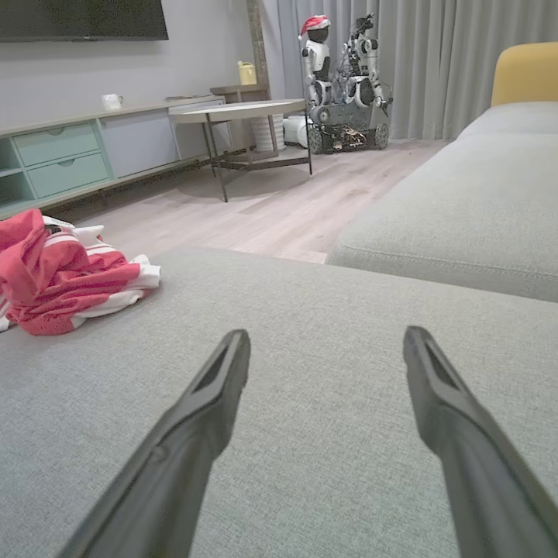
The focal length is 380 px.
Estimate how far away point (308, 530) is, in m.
0.203
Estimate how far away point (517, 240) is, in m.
0.566
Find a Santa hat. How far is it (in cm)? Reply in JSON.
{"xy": [315, 22], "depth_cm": 326.0}
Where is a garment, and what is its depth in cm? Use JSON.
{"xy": [50, 280], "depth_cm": 39.9}
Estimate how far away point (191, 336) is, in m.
0.366
